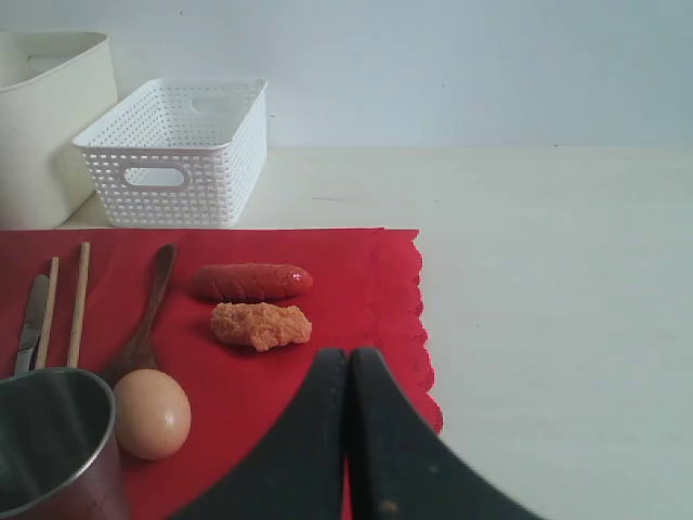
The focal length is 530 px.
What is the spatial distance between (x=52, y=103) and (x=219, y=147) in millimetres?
162

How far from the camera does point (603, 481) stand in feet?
0.97

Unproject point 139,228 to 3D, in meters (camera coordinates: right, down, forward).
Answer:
(-0.203, -0.011, 0.531)

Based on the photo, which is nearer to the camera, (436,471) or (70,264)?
(436,471)

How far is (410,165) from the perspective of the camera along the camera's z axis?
0.64 m

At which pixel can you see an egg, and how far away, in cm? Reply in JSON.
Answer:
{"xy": [149, 412], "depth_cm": 29.0}

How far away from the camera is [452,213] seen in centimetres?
54.1

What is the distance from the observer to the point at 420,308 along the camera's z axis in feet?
1.36

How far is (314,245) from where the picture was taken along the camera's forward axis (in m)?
0.47

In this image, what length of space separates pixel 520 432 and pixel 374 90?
44.7 cm

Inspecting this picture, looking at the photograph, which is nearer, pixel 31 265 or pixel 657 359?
pixel 657 359

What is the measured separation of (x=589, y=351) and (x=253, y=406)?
0.23m

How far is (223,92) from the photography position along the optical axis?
2.138 feet

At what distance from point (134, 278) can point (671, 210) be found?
51.4cm

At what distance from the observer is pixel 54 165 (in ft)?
1.65

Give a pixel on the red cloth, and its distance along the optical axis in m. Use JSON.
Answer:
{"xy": [357, 261], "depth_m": 0.452}

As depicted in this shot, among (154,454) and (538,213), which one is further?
(538,213)

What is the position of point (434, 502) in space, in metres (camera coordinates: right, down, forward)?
(0.011, 0.031, 0.064)

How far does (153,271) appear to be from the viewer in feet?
1.48
